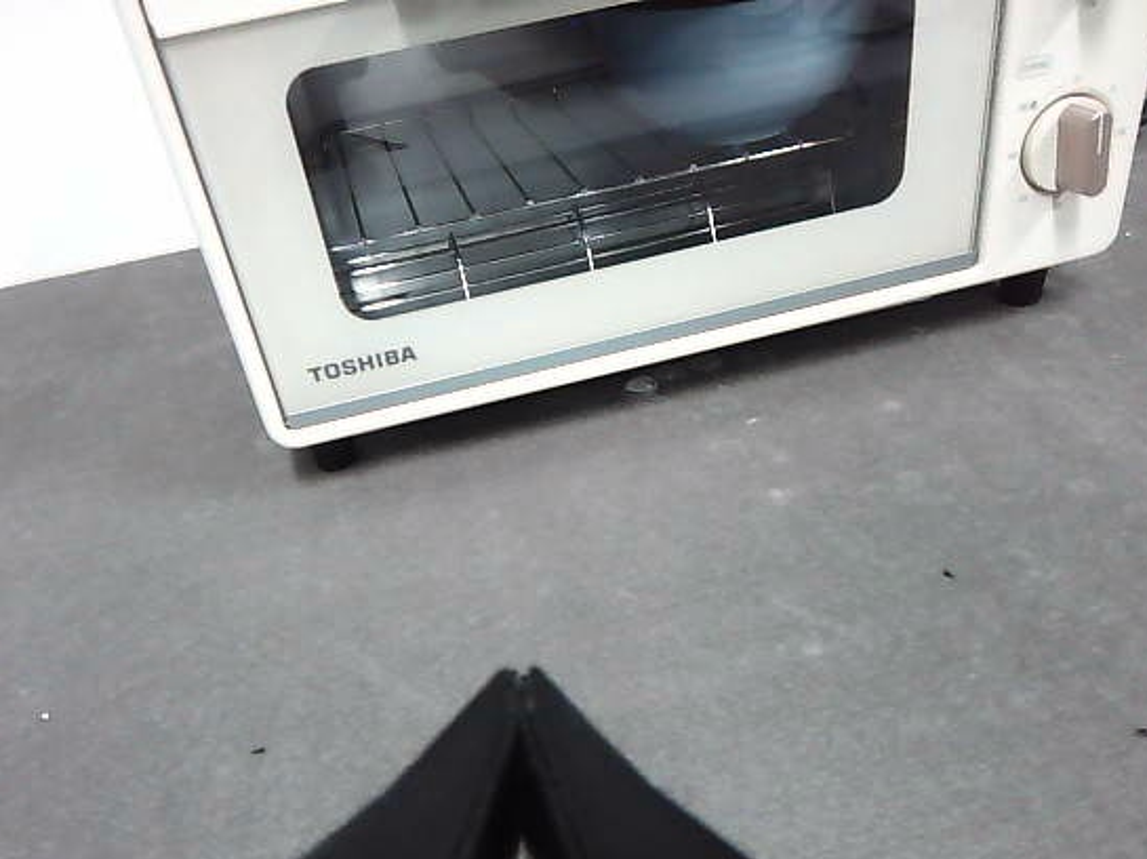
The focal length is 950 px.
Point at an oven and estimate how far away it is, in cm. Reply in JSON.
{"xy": [506, 247], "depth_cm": 35.3}
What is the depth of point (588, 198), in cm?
34.9
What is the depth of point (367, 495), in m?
0.384
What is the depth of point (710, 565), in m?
0.317
